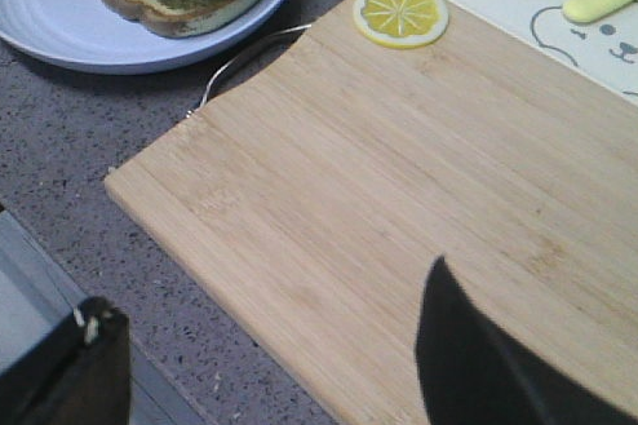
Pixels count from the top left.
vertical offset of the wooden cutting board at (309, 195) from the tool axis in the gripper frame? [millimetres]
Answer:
Down by 58 mm.
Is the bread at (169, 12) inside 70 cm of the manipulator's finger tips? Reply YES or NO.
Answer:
YES.
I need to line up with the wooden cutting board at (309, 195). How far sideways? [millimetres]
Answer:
Right by 23 mm.
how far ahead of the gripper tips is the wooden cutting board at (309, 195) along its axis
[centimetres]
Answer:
Approximately 20.0 cm.
